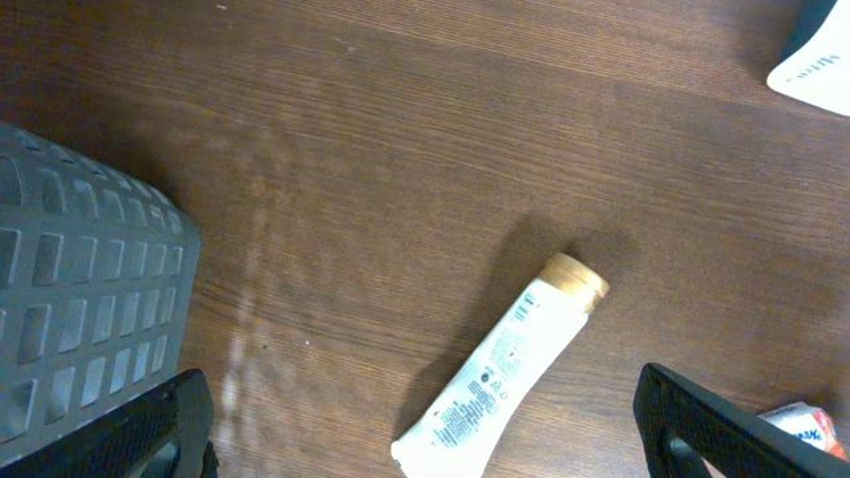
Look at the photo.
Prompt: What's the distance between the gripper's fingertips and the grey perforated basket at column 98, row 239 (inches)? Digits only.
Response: 9.0

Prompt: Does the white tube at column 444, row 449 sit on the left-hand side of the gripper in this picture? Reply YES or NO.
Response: NO

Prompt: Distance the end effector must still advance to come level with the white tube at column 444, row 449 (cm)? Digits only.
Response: 14.4

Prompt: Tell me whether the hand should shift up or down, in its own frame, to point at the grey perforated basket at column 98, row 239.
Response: down

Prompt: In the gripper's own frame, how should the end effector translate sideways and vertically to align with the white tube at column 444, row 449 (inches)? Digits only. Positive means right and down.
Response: (0.6, 8.0)

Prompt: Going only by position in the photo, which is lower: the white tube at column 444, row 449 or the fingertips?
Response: the white tube at column 444, row 449

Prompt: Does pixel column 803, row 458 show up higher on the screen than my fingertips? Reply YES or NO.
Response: NO

